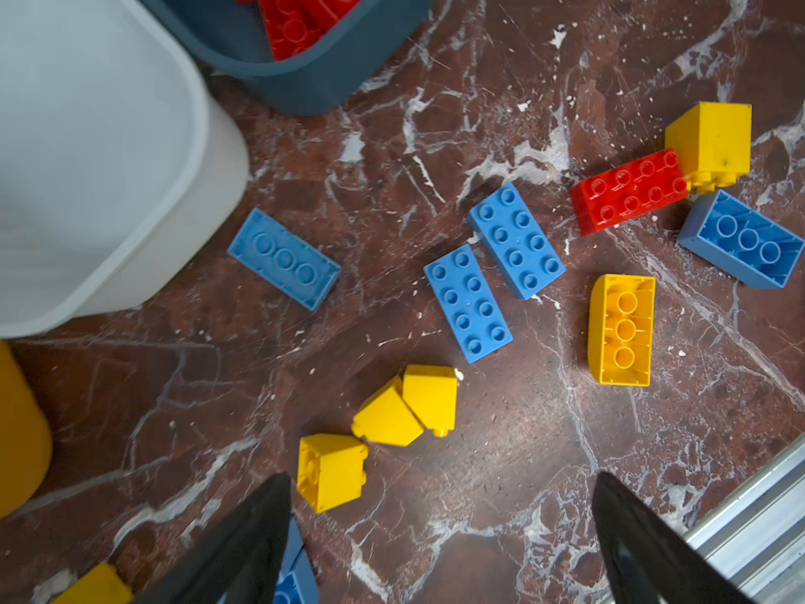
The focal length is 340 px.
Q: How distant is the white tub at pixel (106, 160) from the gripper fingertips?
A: Estimated at 286 millimetres.
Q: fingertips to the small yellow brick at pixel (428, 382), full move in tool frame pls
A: Move 6 millimetres to the left, 41 millimetres down and 96 millimetres forward.
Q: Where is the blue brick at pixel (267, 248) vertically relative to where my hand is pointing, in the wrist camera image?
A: Jog 19 millimetres up.
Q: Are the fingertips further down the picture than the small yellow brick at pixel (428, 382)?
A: Yes.
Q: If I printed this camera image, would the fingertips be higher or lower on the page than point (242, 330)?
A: The fingertips are lower in the camera image.
